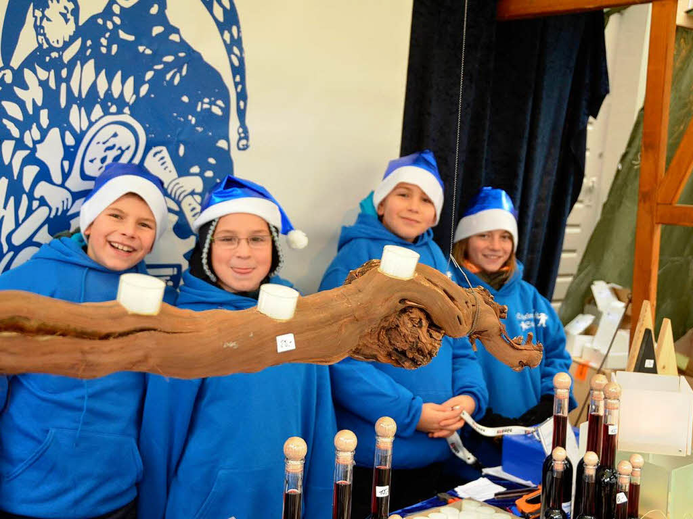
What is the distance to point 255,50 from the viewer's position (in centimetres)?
231

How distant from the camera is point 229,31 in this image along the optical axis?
7.34ft

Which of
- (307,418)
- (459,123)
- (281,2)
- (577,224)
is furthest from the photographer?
(577,224)

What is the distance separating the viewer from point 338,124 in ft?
8.50

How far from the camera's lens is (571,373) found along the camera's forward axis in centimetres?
350

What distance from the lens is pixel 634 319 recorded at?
2562 mm

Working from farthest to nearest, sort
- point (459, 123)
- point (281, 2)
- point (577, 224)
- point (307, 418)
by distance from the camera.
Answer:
1. point (577, 224)
2. point (459, 123)
3. point (281, 2)
4. point (307, 418)

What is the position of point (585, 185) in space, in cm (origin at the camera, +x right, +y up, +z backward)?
(137, 43, -418)

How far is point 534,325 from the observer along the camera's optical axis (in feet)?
8.64

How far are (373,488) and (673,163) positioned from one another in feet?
5.80

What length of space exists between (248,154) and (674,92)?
68.2 inches

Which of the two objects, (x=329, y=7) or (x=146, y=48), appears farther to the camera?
(x=329, y=7)

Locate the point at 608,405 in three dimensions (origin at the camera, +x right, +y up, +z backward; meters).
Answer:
(0.53, -0.30, -1.48)

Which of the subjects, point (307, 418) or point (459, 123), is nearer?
point (307, 418)

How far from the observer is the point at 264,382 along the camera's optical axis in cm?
187

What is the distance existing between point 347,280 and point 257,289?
0.99 meters

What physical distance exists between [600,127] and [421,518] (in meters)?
3.26

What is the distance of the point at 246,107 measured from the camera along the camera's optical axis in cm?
233

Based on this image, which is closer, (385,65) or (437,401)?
(437,401)

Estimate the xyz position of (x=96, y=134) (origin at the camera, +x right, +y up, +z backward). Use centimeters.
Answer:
(-69, 35, -202)

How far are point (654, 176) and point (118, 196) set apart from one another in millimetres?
1777

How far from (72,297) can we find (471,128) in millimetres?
1824

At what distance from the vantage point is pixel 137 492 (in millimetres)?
1823
